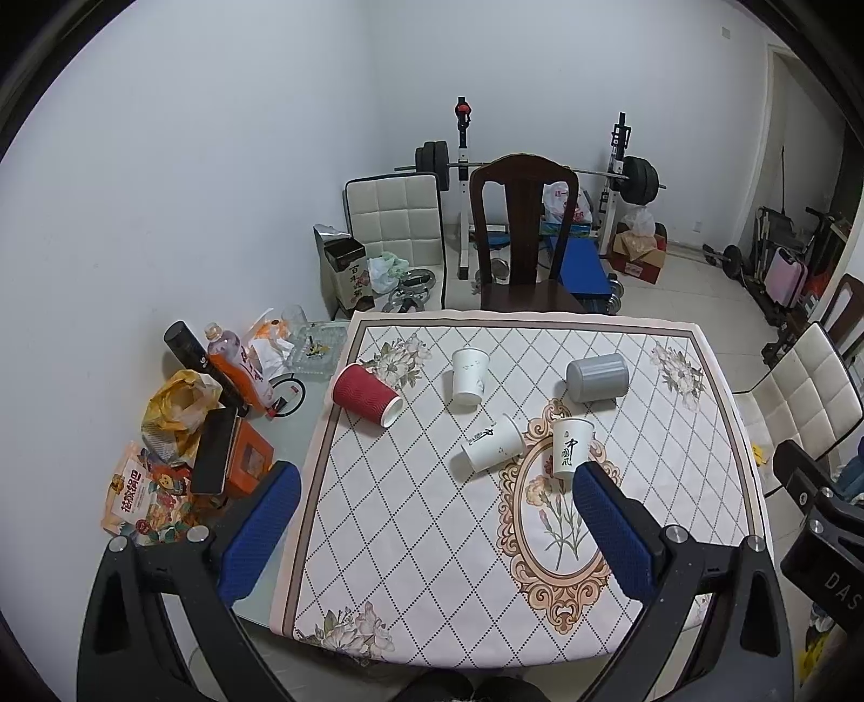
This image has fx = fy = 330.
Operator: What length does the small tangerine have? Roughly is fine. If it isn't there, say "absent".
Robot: absent
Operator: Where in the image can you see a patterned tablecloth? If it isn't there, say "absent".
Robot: <411, 540>
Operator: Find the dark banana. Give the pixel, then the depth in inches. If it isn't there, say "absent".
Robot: absent
